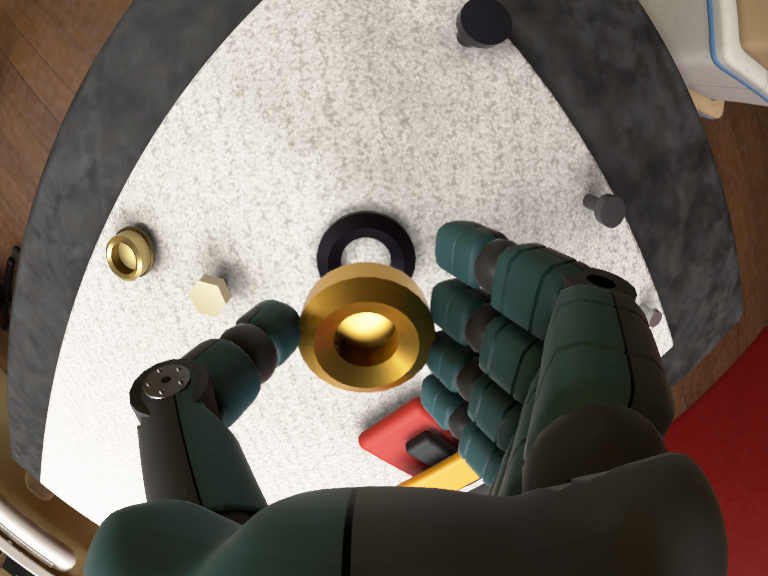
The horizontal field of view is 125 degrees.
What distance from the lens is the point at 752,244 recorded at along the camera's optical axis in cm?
108.8

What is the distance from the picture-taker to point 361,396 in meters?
0.371

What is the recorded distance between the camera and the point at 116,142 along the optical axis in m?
0.252

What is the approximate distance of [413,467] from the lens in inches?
15.24

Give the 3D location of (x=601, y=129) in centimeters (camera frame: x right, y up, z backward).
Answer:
(20.5, 14.9, -26.5)

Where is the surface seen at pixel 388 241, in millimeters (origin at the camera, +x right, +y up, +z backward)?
(4, 38, -283)

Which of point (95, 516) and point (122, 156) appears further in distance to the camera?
point (95, 516)

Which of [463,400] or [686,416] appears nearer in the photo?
[463,400]

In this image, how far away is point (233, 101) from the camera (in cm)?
23.8

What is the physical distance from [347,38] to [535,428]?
0.906 ft

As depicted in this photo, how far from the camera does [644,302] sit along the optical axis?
0.333 m

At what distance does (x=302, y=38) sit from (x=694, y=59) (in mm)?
561

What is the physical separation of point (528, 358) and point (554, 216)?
224 millimetres

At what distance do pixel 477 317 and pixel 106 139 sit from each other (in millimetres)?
366

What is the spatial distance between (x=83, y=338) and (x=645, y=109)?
0.695 metres

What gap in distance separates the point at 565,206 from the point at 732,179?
5.165 feet

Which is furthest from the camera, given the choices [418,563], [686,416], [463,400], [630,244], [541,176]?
[686,416]

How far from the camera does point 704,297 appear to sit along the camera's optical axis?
352 millimetres

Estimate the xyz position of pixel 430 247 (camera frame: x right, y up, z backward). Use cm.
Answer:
(4.0, 3.5, -29.9)

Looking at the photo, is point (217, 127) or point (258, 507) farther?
point (217, 127)

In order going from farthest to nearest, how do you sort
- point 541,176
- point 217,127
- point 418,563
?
1. point 541,176
2. point 217,127
3. point 418,563

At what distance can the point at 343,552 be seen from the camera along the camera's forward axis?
0.023 metres

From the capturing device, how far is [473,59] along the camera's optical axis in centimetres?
23.0
